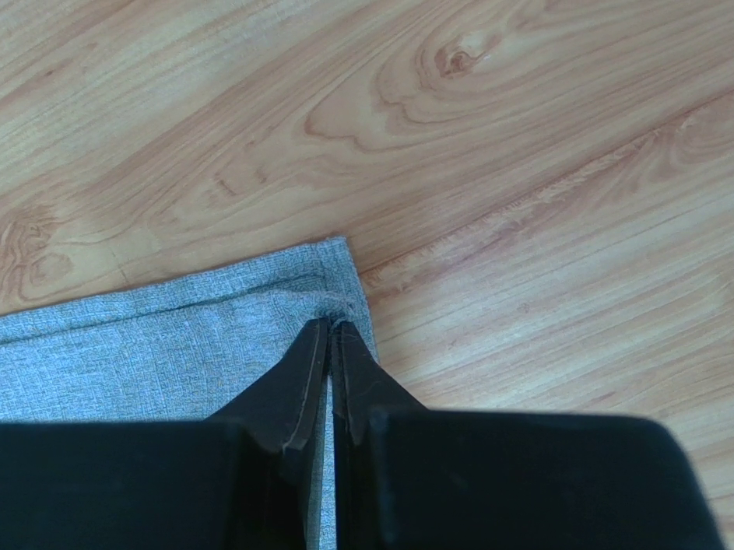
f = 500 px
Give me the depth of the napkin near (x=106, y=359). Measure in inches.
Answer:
6.6 in
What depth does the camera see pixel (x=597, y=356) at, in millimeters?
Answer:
166 mm
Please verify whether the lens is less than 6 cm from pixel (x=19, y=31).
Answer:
no
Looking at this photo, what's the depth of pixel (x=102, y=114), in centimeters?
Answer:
15.6 cm
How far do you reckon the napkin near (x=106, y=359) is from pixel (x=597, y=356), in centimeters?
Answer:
16.5 cm
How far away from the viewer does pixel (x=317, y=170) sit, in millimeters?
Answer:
158 mm
